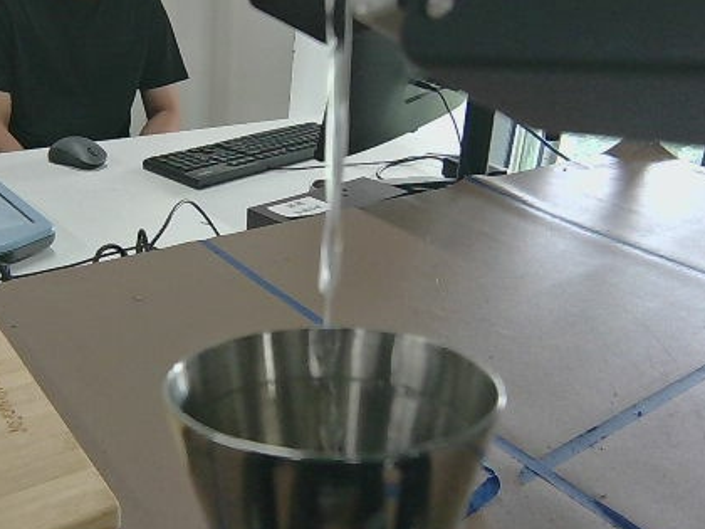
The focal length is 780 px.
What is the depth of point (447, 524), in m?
0.194
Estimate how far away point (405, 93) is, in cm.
104.5
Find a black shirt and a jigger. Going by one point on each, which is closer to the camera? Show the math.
Black shirt: at (71, 57), depth ≈ 168.6 cm
Jigger: at (291, 484), depth ≈ 18.4 cm
Compare the depths: 18.4 < 168.6
Answer: jigger
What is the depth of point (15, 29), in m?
1.624
